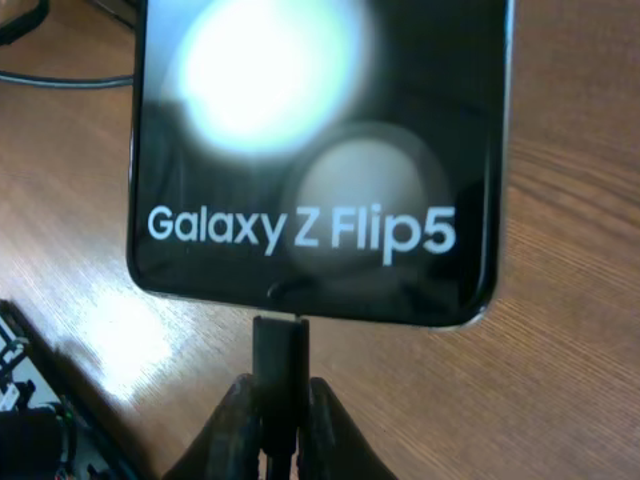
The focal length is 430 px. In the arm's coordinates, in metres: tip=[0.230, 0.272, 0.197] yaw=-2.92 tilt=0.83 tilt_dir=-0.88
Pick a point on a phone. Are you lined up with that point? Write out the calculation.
Phone: pixel (320, 112)
Going straight down, the gripper lands at: (284, 397)
Gap right in the picture ≈ 0.023 m
Gap up in the picture ≈ 0.046 m
Picture right, in the arm's axes = (cos(yaw), sin(yaw)) = (cos(-2.92), sin(-2.92)) = (-0.976, -0.220)
Picture up, in the arm's axes = (-sin(yaw), cos(yaw)) = (0.220, -0.976)
Move = gap right × picture right + gap up × picture up = 0.023 × (-0.976, -0.220) + 0.046 × (0.220, -0.976) = (-0.012, -0.050) m
Goal = tip + move = (0.230, 0.272) + (-0.012, -0.050) = (0.218, 0.222) m
Length of the move = √((-0.012)² + (-0.050)²) = 0.051 m
Lined up (within 0.02 m)? 0.051 ≥ 0.02, so no
